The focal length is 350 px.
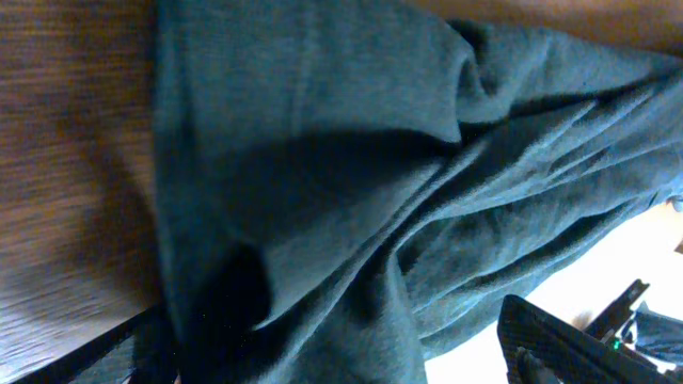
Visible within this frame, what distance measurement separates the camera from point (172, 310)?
0.285 ft

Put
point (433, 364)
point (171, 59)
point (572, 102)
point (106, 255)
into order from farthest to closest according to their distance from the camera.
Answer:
1. point (433, 364)
2. point (572, 102)
3. point (106, 255)
4. point (171, 59)

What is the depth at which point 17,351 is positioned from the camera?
3.09 inches

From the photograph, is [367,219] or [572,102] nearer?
[367,219]

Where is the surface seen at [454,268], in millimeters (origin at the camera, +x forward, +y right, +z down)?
(139, 45, 30)

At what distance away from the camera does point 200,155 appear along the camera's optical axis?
2.84 inches

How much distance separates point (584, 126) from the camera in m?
0.137

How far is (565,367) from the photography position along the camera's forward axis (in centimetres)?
6.8

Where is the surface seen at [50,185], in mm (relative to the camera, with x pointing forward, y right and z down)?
(69, -59, -2)

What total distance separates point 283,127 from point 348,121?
16mm

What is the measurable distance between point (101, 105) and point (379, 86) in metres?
0.058

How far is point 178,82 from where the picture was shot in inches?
2.49

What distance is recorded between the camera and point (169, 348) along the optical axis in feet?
0.288

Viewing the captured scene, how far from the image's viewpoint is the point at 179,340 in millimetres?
88

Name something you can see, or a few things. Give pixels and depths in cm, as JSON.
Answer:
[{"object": "garment", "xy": [319, 160], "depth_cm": 8.3}]

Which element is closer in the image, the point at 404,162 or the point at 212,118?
the point at 212,118

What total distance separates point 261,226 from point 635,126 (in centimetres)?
18.6

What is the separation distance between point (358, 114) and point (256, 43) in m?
0.028
